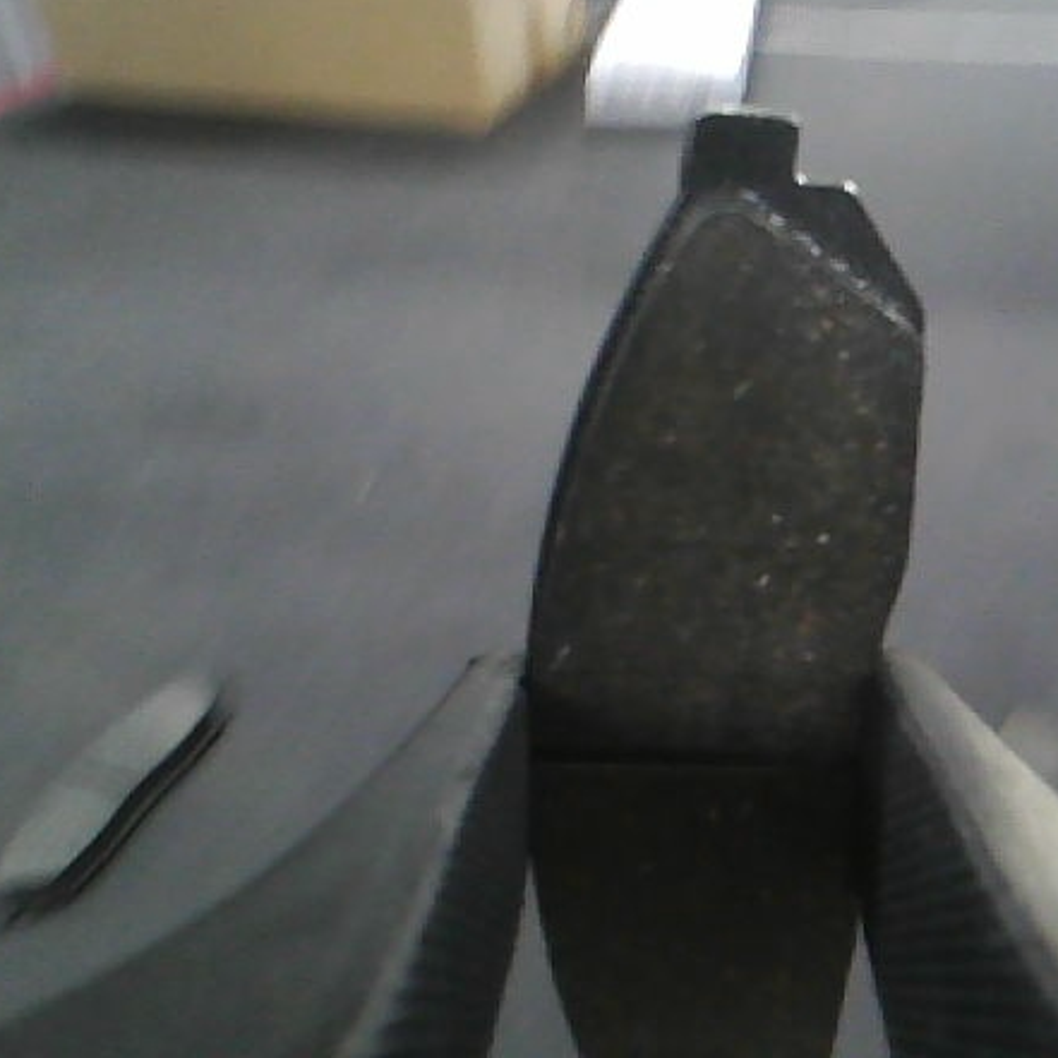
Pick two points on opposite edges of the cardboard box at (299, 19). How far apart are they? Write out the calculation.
Real size ≈ 51.0 cm
Opposite edges: (46, 19), (581, 19)
Size in pixels = 581 - 46 = 535 px
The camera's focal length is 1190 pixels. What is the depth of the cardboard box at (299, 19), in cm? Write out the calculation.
Distance from the camera = focal length · real size / size in pixels = 1190 · 51.0 / 535 = 113.4 cm
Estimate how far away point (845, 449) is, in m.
0.109
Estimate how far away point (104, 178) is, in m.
1.014
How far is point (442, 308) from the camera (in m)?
0.788
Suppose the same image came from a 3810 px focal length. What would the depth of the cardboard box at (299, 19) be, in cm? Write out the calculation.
Distance from the camera = focal length · real size / size in pixels = 3810 · 51.0 / 535 = 363.2 cm
